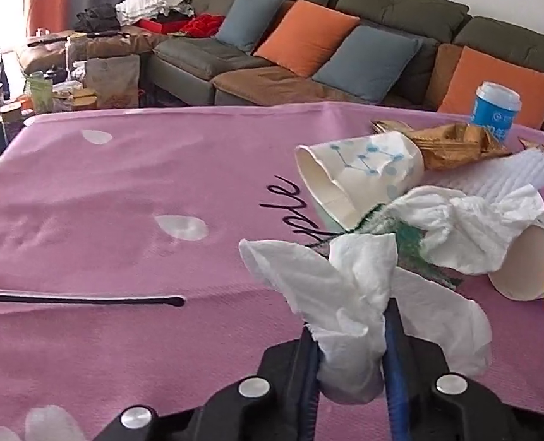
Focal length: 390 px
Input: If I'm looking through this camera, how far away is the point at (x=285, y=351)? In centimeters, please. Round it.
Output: Roughly 10 cm.
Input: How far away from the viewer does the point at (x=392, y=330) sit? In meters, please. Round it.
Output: Roughly 0.10 m.
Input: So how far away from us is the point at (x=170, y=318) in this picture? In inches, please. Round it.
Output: Roughly 7 in.
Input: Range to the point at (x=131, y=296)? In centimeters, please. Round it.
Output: Roughly 19 cm.
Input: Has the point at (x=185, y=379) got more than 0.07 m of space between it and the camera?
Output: Yes.
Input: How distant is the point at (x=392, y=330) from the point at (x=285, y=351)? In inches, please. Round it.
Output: Roughly 1 in.
